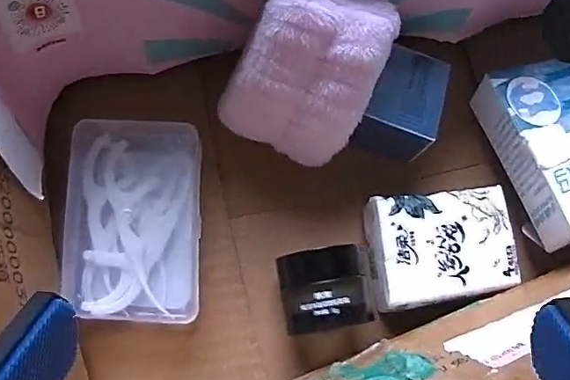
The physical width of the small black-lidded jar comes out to 3 cm.
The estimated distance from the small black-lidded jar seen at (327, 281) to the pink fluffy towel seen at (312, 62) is 8 cm.
